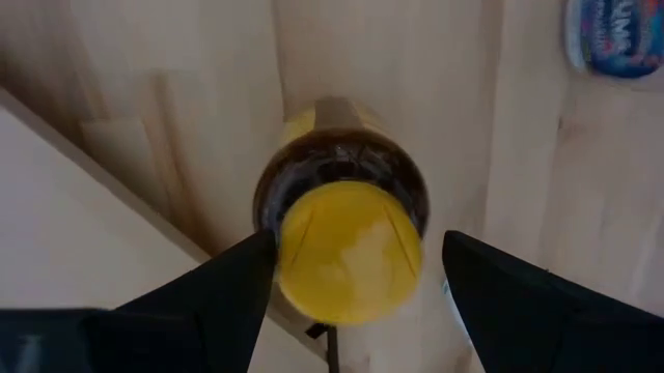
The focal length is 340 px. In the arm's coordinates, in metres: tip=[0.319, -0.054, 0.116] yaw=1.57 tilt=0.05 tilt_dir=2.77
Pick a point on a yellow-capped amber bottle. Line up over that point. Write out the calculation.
Yellow-capped amber bottle: at (348, 249)
Going straight down, the gripper lands at: (365, 247)
Gap right in the picture ≈ -0.007 m
Gap up in the picture ≈ 0.005 m
Picture right, in the arm's axes = (cos(yaw), sin(yaw)) = (cos(1.57), sin(1.57)) = (0.001, 1.000)
Picture up, in the arm's axes = (-sin(yaw), cos(yaw)) = (-1.000, 0.001)
Move = gap right × picture right + gap up × picture up = -0.007 × (0.001, 1.000) + 0.005 × (-1.000, 0.001) = (-0.005, -0.007) m
Target = tip + move = (0.319, -0.054) + (-0.005, -0.007) = (0.314, -0.061) m
Length of the move = √((-0.005)² + (-0.007)²) = 0.009 m
Already lined up (within 0.02 m)? 0.009 < 0.02, so yes
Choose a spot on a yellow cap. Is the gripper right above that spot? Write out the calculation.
Yellow cap: at (301, 254)
Going straight down, the gripper lands at: (365, 247)
Gap right in the picture ≈ -0.020 m
Gap up in the picture ≈ 0.003 m
Picture right, in the arm's axes = (cos(yaw), sin(yaw)) = (cos(1.57), sin(1.57)) = (0.001, 1.000)
Picture up, in the arm's axes = (-sin(yaw), cos(yaw)) = (-1.000, 0.001)
Move = gap right × picture right + gap up × picture up = -0.020 × (0.001, 1.000) + 0.003 × (-1.000, 0.001) = (-0.003, -0.020) m
Target = tip + move = (0.319, -0.054) + (-0.003, -0.020) = (0.316, -0.074) m
Length of the move = √((-0.003)² + (-0.020)²) = 0.02022 m
Lined up (within 0.02 m)? 0.02022 ≥ 0.02, so no
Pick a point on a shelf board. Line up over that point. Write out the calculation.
Shelf board: at (62, 207)
Going straight down, the gripper lands at: (365, 247)
Gap right in the picture ≈ -0.164 m
Gap up in the picture ≈ -0.014 m, after correcting for the viewing angle (in raw pixels, the point is above the landing spot)
Picture right, in the arm's axes = (cos(yaw), sin(yaw)) = (cos(1.57), sin(1.57)) = (0.001, 1.000)
Picture up, in the arm's axes = (-sin(yaw), cos(yaw)) = (-1.000, 0.001)
Move = gap right × picture right + gap up × picture up = -0.164 × (0.001, 1.000) + (-0.014) × (-1.000, 0.001) = (0.014, -0.164) m
Target = tip + move = (0.319, -0.054) + (0.014, -0.164) = (0.333, -0.218) m
Length of the move = √(0.014² + (-0.164)²) = 0.165 m
Already lined up (within 0.02 m)? 0.165 ≥ 0.02, so no
